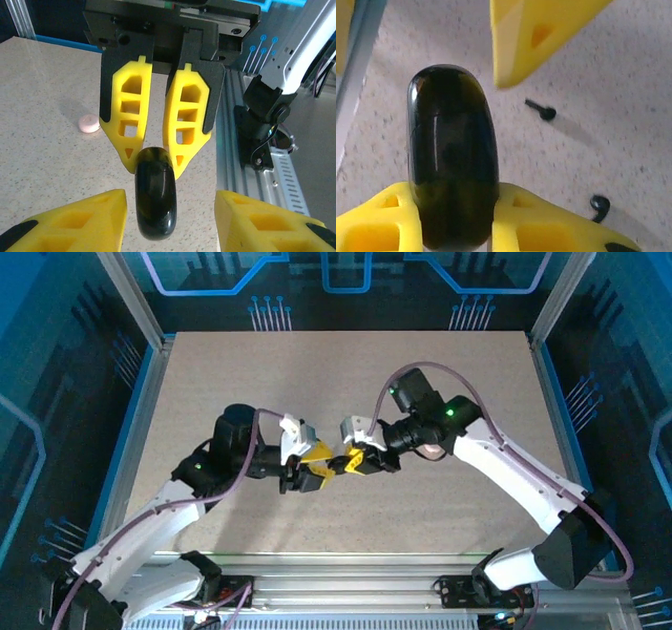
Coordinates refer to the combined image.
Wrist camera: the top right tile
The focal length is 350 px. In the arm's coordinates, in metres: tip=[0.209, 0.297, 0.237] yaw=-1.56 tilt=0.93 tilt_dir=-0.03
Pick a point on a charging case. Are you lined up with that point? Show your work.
Charging case: at (452, 158)
Where the gripper would land, going straight down: (457, 205)
Error right in the picture ~ -0.002 m
Error up in the picture ~ 0.007 m
Picture right, in the arm's axes = (cos(yaw), sin(yaw)) = (cos(-1.56), sin(-1.56)) = (0.011, -1.000)
Picture up, in the arm's axes = (-sin(yaw), cos(yaw)) = (1.000, 0.011)
Move = error right * picture right + error up * picture up = -0.002 * (0.011, -1.000) + 0.007 * (1.000, 0.011) = (0.007, 0.002) m
New position = tip + move = (0.209, 0.297) + (0.007, 0.002) = (0.216, 0.299) m
Length of the move = sqrt(0.007**2 + 0.002**2) = 0.007 m
Lined up (within 0.02 m)? 0.007 < 0.02, so yes
